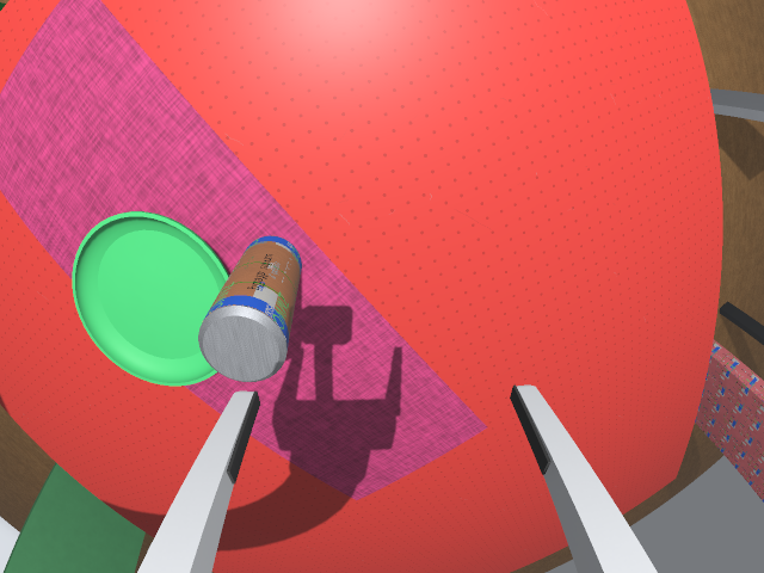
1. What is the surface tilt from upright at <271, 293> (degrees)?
0 degrees
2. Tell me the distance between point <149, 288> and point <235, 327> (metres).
0.184 m
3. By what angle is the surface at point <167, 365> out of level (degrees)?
31 degrees
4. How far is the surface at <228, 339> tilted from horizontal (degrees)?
0 degrees
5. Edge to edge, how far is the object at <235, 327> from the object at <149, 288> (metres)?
0.008 m
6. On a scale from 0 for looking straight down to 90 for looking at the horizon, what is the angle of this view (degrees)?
26 degrees
